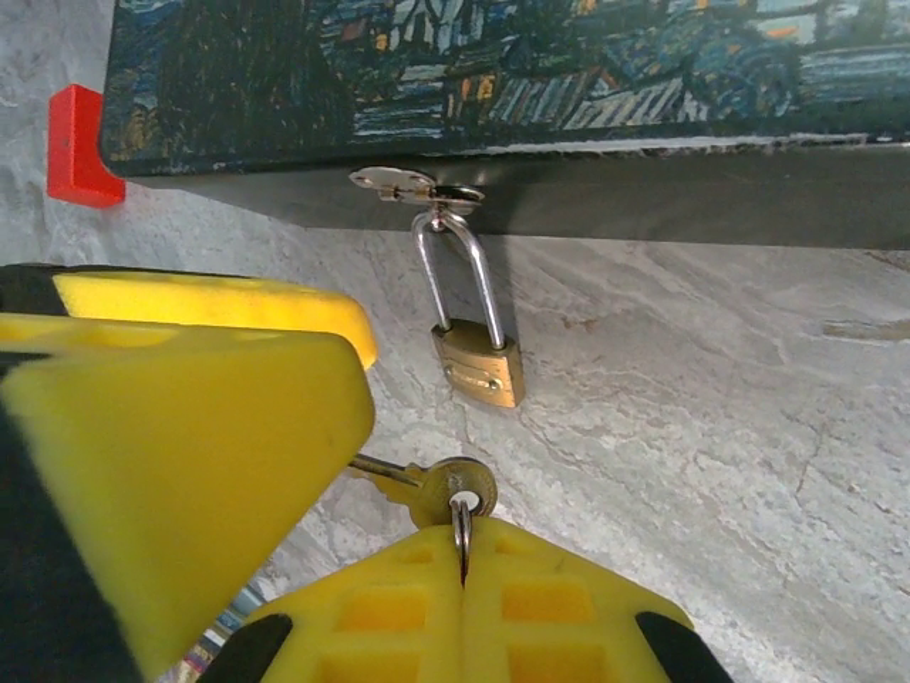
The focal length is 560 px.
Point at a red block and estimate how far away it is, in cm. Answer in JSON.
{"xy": [80, 178], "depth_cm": 30.9}
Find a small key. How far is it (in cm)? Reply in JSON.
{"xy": [424, 490], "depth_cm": 9.2}
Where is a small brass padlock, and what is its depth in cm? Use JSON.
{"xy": [481, 362], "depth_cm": 17.7}
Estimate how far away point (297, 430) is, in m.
0.069
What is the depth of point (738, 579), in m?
0.157
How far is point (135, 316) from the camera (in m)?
0.109
